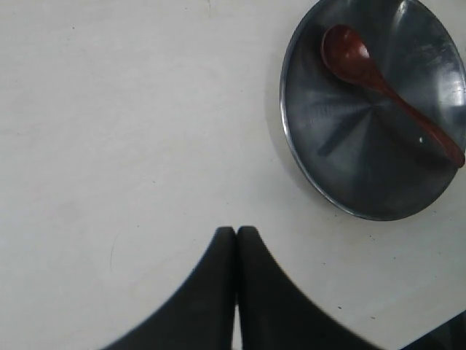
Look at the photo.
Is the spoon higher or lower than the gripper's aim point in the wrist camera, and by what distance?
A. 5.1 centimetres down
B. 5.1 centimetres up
B
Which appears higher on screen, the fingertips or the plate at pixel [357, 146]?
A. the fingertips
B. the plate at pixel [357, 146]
B
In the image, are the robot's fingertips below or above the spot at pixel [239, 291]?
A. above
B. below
A
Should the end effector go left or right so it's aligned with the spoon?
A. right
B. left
A
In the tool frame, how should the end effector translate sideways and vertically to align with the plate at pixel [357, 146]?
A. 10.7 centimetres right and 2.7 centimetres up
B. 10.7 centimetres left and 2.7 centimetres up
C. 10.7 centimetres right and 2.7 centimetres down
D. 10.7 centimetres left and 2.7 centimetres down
C
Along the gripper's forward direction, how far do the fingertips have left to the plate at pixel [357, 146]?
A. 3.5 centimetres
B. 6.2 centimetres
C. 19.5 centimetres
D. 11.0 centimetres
C
